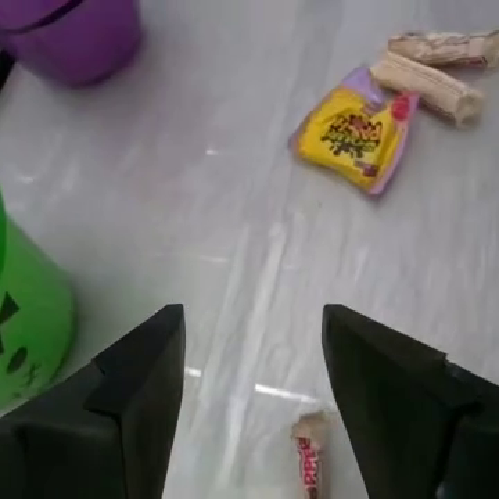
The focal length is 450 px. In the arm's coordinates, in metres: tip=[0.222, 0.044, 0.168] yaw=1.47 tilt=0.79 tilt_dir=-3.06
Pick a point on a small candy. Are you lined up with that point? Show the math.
Small candy: at (307, 458)
Where the gripper would land if lowered straight down: (286, 406)
Error right in the image ≈ 0.010 m
Error up in the image ≈ -0.028 m
Image right, in the arm's axes = (cos(yaw), sin(yaw)) = (cos(1.47), sin(1.47)) = (0.101, 0.995)
Image up, in the arm's axes = (-sin(yaw), cos(yaw)) = (-0.995, 0.101)
Move = error right × image right + error up × image up = 0.010 × (0.101, 0.995) + (-0.028) × (-0.995, 0.101) = (0.029, 0.007) m
Target = tip + move = (0.222, 0.044) + (0.029, 0.007) = (0.251, 0.051) m
Length of the move = √(0.029² + 0.007²) = 0.030 m
Lined up (within 0.02 m)? 0.030 ≥ 0.02, so no
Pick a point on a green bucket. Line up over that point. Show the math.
Green bucket: at (31, 298)
Where the gripper would land if lowered straight down: (286, 406)
Error right in the image ≈ -0.128 m
Error up in the image ≈ 0.049 m
Image right, in the arm's axes = (cos(yaw), sin(yaw)) = (cos(1.47), sin(1.47)) = (0.101, 0.995)
Image up, in the arm's axes = (-sin(yaw), cos(yaw)) = (-0.995, 0.101)
Move = error right × image right + error up × image up = -0.128 × (0.101, 0.995) + 0.049 × (-0.995, 0.101) = (-0.062, -0.122) m
Target = tip + move = (0.222, 0.044) + (-0.062, -0.122) = (0.160, -0.078) m
Length of the move = √((-0.062)² + (-0.122)²) = 0.137 m
Lined up before moving (within 0.02 m)? 0.137 ≥ 0.02, so no
